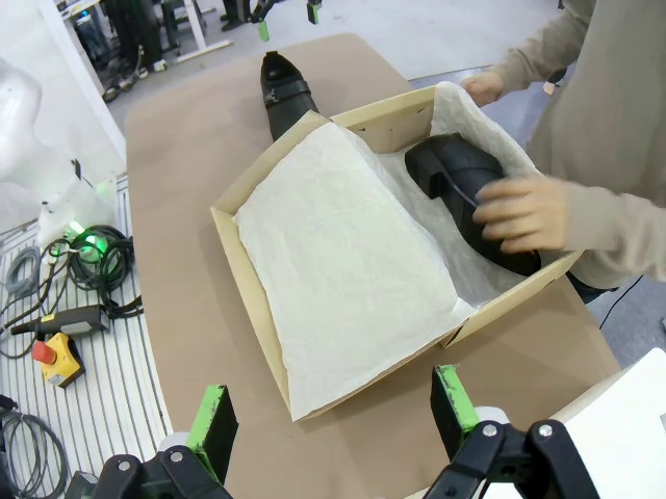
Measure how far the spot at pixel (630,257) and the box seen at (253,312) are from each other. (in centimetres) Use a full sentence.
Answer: distance from the spot at pixel (630,257) to the box seen at (253,312) is roughly 45.8 cm
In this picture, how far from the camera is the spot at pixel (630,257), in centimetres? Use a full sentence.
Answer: The picture puts the spot at pixel (630,257) at a depth of 32.8 cm.
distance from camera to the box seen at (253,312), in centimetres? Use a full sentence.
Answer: As far as I can tell, the box seen at (253,312) is 46.2 cm from the camera.
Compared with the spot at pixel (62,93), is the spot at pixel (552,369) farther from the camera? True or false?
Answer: false
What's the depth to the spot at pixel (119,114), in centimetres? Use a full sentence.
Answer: Looking through the camera, the spot at pixel (119,114) is about 229.3 cm away.
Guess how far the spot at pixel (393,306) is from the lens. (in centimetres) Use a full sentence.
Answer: In this image, the depth of the spot at pixel (393,306) is roughly 39.4 cm.
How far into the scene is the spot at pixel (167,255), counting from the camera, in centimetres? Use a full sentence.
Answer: In camera coordinates, the spot at pixel (167,255) has a depth of 55.6 cm.
